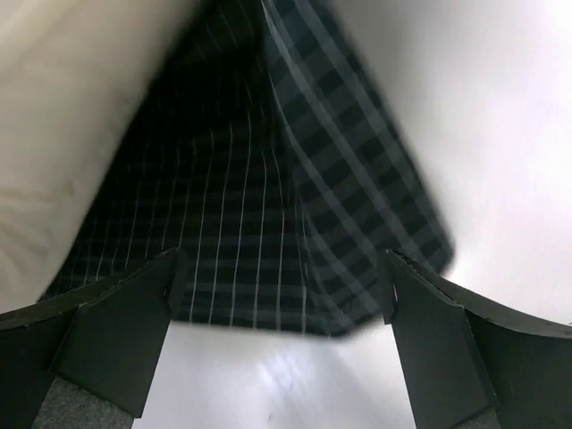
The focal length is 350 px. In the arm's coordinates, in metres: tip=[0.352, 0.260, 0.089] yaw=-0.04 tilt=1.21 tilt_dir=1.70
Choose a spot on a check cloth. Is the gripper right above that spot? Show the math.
Check cloth: at (263, 163)
Spot straight below the gripper: (320, 271)
Offset right in the image: about -0.043 m
Offset up in the image: about 0.077 m
Image right, in the arm's axes = (cos(yaw), sin(yaw)) = (cos(-0.04), sin(-0.04)) = (0.999, -0.040)
Image up, in the arm's axes = (-sin(yaw), cos(yaw)) = (0.040, 0.999)
Move = offset right * image right + offset up * image up = -0.043 * (0.999, -0.040) + 0.077 * (0.040, 0.999) = (-0.040, 0.079) m
New position = tip + move = (0.352, 0.260) + (-0.040, 0.079) = (0.312, 0.339) m
Distance to move = sqrt((-0.040)^2 + 0.079^2) = 0.089 m
Lined up (within 0.02 m)? 0.089 >= 0.02, so no
